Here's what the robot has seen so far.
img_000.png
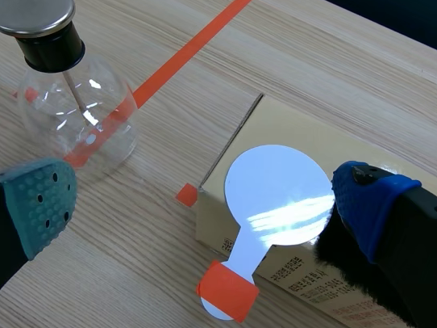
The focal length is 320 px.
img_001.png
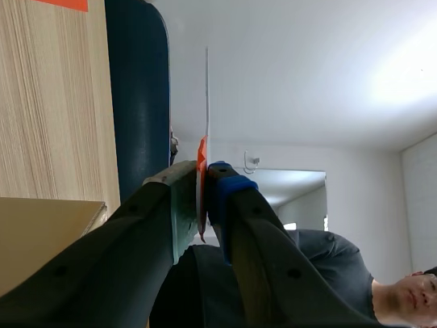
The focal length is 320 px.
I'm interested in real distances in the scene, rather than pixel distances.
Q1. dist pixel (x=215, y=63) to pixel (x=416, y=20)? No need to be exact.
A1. About 95 centimetres.

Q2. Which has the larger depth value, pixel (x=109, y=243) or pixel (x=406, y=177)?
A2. Pixel (x=406, y=177).

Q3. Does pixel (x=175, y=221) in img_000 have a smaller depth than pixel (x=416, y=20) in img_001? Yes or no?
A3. Yes.

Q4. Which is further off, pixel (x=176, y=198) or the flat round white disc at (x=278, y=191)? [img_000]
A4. Pixel (x=176, y=198).

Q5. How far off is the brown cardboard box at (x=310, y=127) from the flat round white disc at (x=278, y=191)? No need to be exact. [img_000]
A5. About 6 centimetres.

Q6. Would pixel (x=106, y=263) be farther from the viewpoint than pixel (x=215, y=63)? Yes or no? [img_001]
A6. No.

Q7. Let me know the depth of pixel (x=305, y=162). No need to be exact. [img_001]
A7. About 282 centimetres.

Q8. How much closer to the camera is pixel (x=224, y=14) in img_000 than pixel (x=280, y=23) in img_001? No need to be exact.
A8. 91 centimetres.

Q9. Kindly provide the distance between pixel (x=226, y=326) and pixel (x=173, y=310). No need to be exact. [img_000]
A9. About 4 centimetres.

